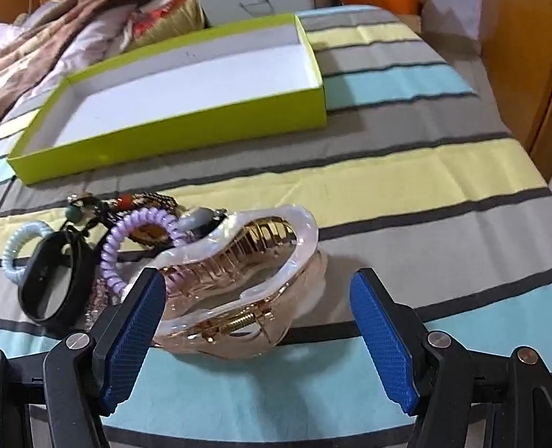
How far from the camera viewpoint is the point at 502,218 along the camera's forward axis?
15.4 cm

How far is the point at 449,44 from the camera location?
114.1 cm

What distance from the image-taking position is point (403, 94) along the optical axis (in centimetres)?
22.9

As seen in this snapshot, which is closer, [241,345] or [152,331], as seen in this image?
[152,331]

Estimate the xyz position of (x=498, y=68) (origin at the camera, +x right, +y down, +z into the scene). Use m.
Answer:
(0.761, -0.493, 0.831)

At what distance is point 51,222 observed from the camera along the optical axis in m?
0.21

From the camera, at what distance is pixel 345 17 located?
33.4 cm

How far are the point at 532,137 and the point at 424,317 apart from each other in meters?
0.74

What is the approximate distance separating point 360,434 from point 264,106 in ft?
0.62

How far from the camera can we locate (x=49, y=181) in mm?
243

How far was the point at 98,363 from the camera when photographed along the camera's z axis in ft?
0.22

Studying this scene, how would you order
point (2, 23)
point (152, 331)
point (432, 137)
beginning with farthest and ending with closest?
point (2, 23) → point (432, 137) → point (152, 331)

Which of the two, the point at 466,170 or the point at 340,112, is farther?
the point at 340,112

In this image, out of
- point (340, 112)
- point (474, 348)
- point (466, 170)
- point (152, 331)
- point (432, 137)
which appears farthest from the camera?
point (340, 112)

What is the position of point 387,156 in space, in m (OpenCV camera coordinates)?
(0.070, -0.041, 0.195)

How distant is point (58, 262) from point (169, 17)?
97.1 cm

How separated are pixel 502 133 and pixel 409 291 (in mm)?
142

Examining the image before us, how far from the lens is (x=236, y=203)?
0.19 metres

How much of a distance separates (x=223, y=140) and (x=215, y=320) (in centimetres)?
14.0

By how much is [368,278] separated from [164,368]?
0.338ft

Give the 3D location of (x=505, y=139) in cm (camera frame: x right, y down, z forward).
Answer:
(16.1, -5.4, 18.5)

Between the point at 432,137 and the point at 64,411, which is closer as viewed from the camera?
the point at 64,411

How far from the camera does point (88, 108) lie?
304 mm
